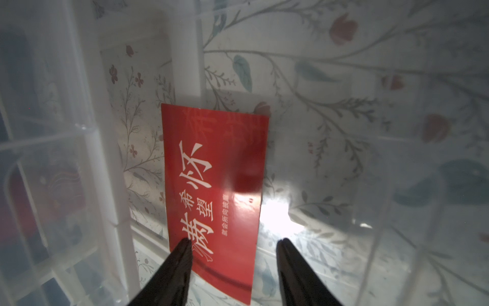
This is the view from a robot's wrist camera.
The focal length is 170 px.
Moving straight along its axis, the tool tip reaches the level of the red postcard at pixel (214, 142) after 53 mm.
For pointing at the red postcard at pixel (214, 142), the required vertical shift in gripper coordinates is up.
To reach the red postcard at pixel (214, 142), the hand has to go left.
